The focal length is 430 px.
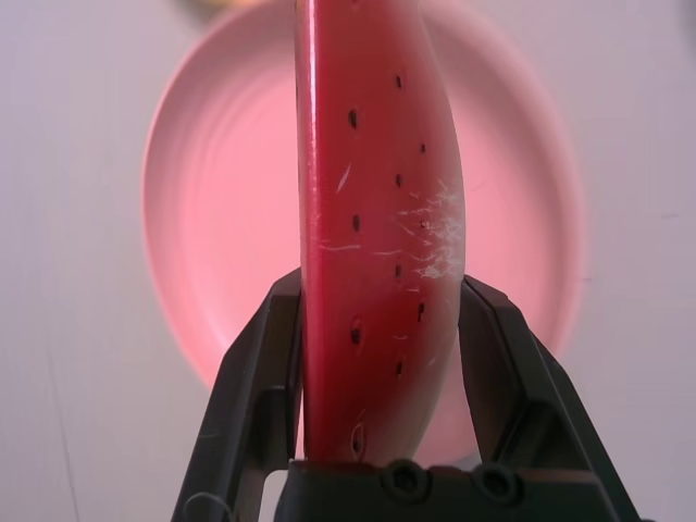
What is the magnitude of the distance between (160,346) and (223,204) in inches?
4.61

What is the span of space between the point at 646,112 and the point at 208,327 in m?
0.19

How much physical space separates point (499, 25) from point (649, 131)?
55 mm

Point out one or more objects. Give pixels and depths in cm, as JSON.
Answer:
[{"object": "red watermelon wedge", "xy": [375, 218], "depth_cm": 8.4}]

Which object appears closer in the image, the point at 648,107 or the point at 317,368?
the point at 317,368

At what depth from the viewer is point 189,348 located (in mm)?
217

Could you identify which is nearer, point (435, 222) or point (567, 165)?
point (435, 222)

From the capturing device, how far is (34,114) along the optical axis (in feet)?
0.91

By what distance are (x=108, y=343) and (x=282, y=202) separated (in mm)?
189

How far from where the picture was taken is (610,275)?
0.433ft

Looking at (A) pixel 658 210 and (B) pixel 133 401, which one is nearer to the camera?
(A) pixel 658 210

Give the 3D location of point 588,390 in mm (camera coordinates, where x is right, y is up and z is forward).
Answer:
(80, -42, 141)

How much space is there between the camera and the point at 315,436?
7.9 cm

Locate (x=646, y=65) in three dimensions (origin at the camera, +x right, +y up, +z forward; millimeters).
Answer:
(82, 54, 117)

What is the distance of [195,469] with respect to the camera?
63mm

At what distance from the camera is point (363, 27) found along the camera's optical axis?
0.08 metres

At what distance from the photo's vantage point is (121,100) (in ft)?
0.76

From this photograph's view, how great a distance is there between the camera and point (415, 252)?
9.5cm
